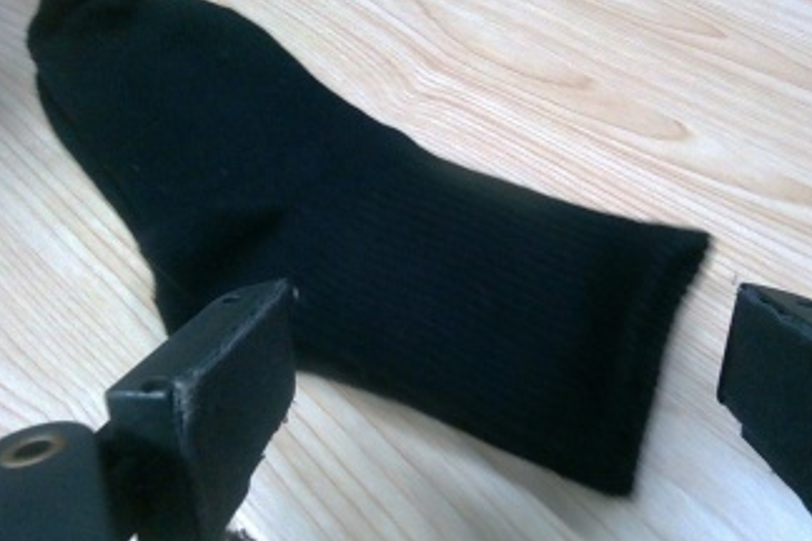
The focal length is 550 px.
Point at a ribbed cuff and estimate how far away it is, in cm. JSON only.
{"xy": [399, 261], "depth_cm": 15.6}
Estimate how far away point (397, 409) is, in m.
0.144
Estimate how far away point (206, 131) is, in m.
0.189
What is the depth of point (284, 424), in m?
0.142
